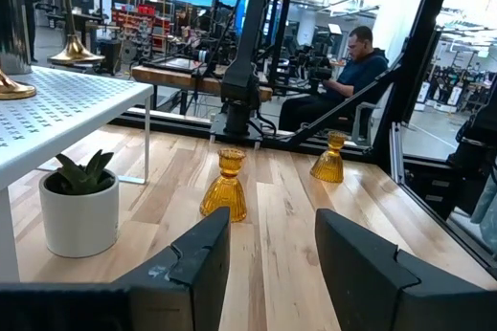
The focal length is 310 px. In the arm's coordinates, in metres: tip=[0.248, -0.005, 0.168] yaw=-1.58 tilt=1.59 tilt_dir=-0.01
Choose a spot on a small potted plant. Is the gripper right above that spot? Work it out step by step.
Small potted plant: pixel (79, 202)
Going straight down, the gripper lands: below the image
Error right in the image ≈ -0.166 m
Error up in the image ≈ 0.184 m
Image right, in the arm's axes = (cos(yaw), sin(yaw)) = (cos(-1.58), sin(-1.58)) = (-0.009, -1.000)
Image up, in the arm's axes = (-sin(yaw), cos(yaw)) = (1.000, -0.009)
Move = error right · image right + error up · image up = -0.166 · (-0.009, -1.000) + 0.184 · (1.000, -0.009) = (0.185, 0.164) m
Goal = tip + move = (0.248, -0.005) + (0.185, 0.164) = (0.433, 0.159) m
Length of the move = √(0.185² + 0.164²) = 0.247 m
Lined up (within 0.02 m)? 0.247 ≥ 0.02, so no
